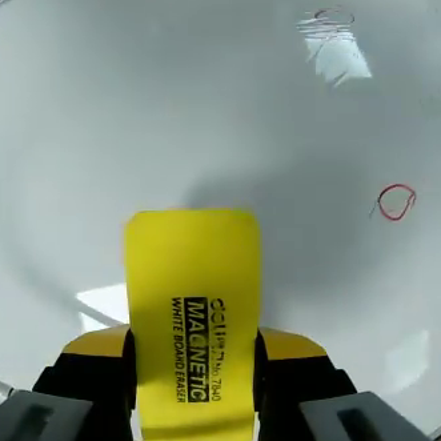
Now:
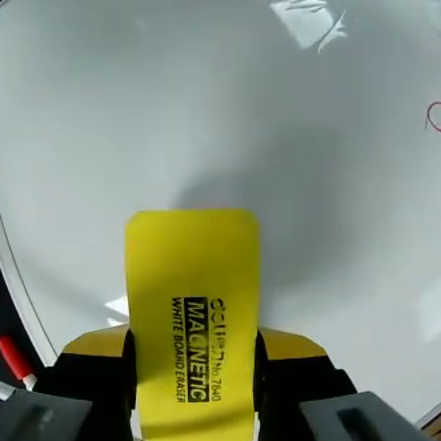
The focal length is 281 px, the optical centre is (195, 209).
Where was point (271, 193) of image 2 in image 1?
hidden
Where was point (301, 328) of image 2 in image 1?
hidden
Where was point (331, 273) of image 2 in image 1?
hidden
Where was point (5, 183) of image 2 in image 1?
out of view
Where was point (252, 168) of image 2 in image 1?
hidden
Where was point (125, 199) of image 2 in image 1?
[31, 229]
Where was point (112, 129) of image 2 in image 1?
[34, 163]
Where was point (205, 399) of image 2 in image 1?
moved
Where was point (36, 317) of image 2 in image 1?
out of view
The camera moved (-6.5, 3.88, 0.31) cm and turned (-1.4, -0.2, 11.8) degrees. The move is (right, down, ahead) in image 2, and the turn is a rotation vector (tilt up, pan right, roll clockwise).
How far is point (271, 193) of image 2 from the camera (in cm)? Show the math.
Match in image 1: hidden, so can't triangulate
Depth ~ 16.3 cm
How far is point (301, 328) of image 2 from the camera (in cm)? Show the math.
Match in image 1: hidden, so can't triangulate
Depth ~ 15.7 cm
